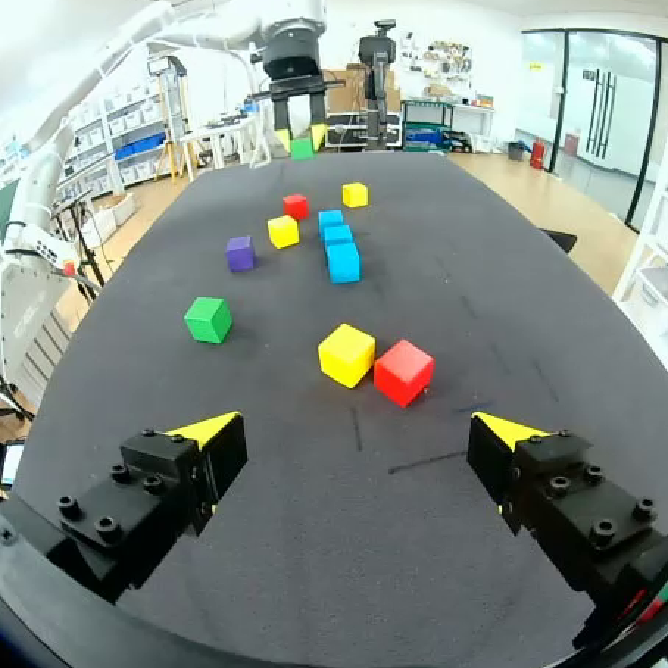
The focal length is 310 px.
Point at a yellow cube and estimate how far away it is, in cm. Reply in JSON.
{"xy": [347, 352], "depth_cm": 21.6}
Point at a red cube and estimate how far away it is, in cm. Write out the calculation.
Location: (403, 370)
Edge pixels: (386, 395), (418, 349)
Apparent size = sqrt((418 - 386)**2 + (395 - 349)**2) = 56 px
Actual size ~ 4.0 cm
Distance from the camera = focal length * actual size / apparent size = 310 * 4.0 / 56 = 22.1 cm
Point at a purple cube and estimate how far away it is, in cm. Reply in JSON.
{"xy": [239, 252], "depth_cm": 33.0}
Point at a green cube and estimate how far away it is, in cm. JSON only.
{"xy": [209, 315], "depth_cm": 24.3}
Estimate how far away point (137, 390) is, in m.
0.21
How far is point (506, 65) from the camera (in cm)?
359.5
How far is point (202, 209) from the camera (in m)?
0.50
